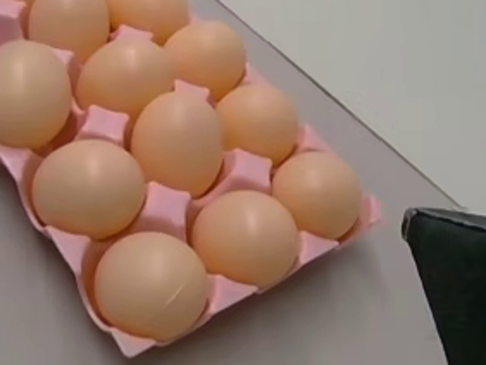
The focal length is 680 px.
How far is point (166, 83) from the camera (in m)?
0.299
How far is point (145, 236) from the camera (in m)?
0.239
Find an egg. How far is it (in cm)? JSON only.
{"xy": [150, 286], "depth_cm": 22.5}
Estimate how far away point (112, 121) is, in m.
0.284
